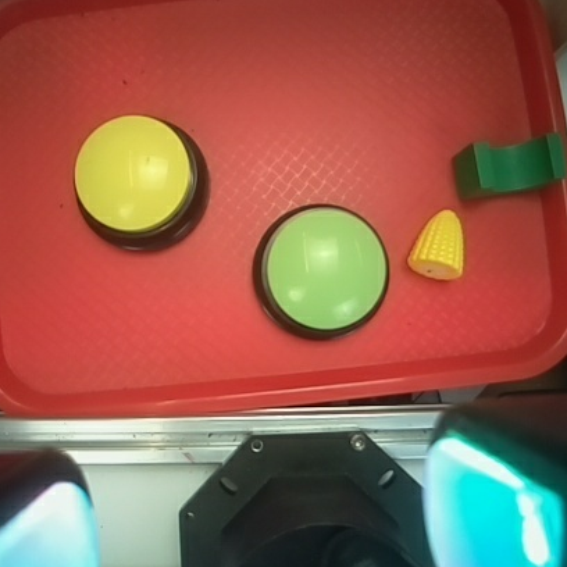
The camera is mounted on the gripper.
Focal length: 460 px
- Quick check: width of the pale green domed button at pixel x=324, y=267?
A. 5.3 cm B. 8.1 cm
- B
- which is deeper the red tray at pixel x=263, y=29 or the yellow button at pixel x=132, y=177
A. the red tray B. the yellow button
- A
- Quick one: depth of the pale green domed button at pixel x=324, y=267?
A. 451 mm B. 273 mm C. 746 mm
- B
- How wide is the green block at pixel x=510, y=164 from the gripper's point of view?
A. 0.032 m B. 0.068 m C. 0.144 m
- A
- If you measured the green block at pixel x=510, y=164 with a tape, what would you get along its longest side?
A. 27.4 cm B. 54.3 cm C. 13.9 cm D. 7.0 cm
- D
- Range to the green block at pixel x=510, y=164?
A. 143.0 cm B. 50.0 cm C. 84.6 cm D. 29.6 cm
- D
